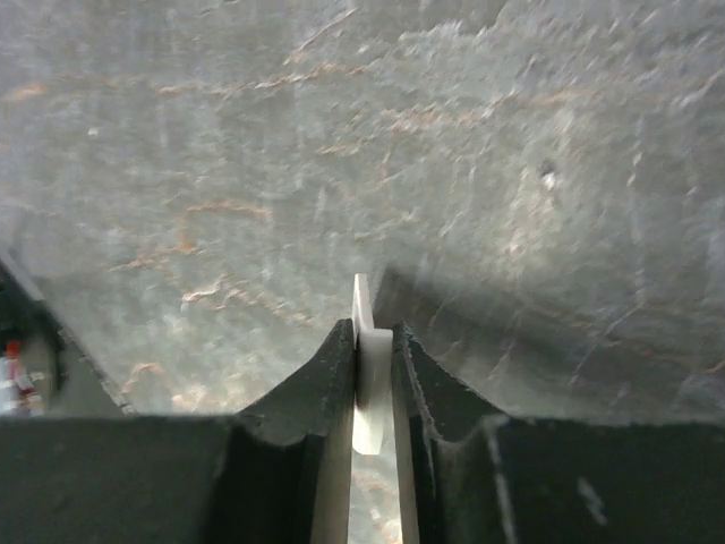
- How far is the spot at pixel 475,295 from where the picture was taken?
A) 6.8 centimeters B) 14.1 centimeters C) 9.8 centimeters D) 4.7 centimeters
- B)
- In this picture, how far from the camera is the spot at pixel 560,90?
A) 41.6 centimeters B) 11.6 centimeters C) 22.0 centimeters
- B)
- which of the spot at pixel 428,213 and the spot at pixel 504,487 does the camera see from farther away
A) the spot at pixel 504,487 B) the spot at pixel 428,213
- B)
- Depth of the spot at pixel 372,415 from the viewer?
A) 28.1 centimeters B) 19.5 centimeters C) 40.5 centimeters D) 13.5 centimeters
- D)
